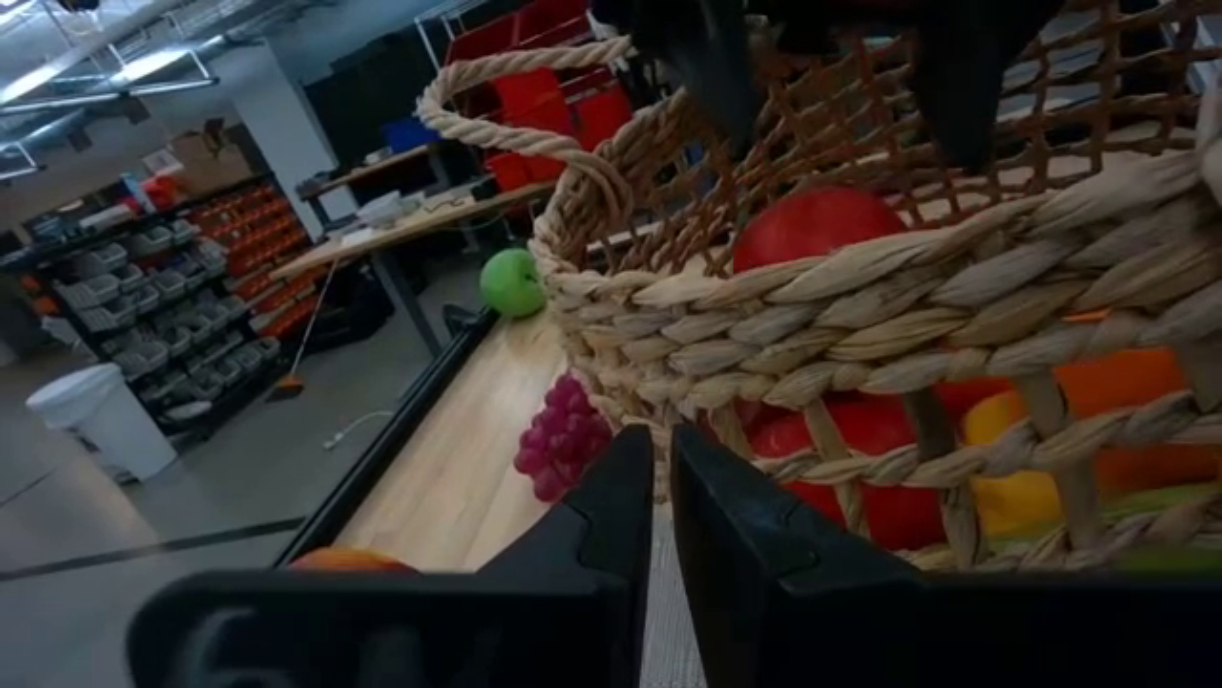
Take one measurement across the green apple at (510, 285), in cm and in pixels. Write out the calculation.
Actual span ≈ 7.7 cm
Edge pixels: (500, 253), (519, 315)
Apparent span = sqrt((519 - 500)^2 + (315 - 253)^2) = 65 px
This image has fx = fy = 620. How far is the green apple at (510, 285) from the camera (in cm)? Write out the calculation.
Depth = focal length * actual span / apparent span = 620 * 7.7 / 65 = 73.4 cm
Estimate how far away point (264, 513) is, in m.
2.65
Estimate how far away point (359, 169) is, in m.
4.86
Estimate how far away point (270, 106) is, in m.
5.01
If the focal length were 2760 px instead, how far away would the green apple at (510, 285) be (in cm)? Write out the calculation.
Depth = focal length * actual span / apparent span = 2760 * 7.7 / 65 = 327.0 cm
